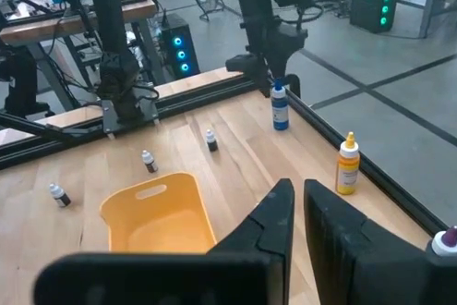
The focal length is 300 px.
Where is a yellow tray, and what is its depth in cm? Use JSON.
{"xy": [154, 213], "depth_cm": 48.8}
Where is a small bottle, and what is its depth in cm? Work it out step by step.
Pixel: (279, 98)
Endpoints: (278, 78), (280, 129)
Apparent size = √((280 − 278)² + (129 − 78)²) = 51 px
Real size ≈ 11.4 cm
Depth = focal length × real size / apparent size = 300 × 11.4 / 51 = 67.1 cm
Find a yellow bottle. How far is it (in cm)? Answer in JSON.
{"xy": [349, 156], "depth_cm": 46.3}
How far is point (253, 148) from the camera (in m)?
0.635
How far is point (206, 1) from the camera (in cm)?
460.1
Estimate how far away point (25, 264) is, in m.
0.458
